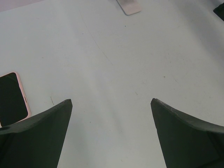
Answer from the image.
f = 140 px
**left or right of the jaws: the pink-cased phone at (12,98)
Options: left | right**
left

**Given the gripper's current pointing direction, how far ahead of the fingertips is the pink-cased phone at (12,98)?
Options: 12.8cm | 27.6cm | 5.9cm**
12.8cm

